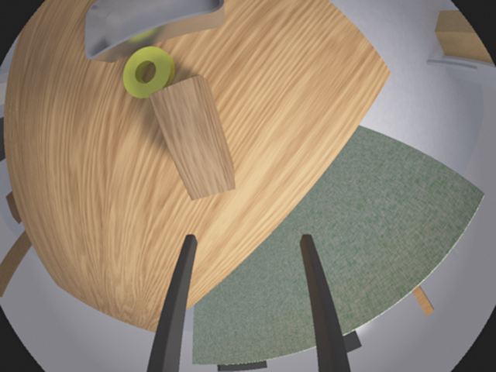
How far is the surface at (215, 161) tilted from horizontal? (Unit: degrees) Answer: 0
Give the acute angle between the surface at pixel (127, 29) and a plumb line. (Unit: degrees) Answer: 90
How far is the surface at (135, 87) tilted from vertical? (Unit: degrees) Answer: 90
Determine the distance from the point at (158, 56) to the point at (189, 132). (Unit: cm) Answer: 12.4
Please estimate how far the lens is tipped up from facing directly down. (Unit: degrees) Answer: 30
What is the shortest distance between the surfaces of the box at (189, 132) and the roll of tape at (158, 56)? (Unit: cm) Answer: 1.3
